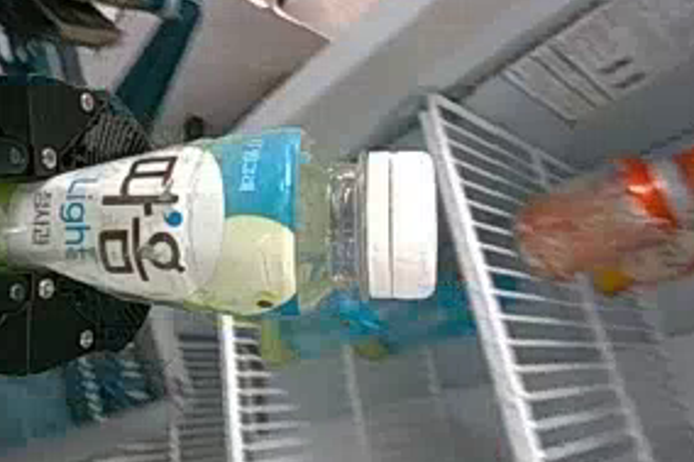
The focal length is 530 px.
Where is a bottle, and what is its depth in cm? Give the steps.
Pixel: (226, 226)
Endpoints: (156, 152), (156, 299)
Apparent size = 299 − 152 = 147 px
True size ≈ 3.8 cm
Distance from the camera = focal length × true size ÷ apparent size = 530 × 3.8 ÷ 147 = 13.7 cm
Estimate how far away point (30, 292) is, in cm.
13.1
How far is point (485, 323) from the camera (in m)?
0.33
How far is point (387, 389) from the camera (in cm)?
69.9
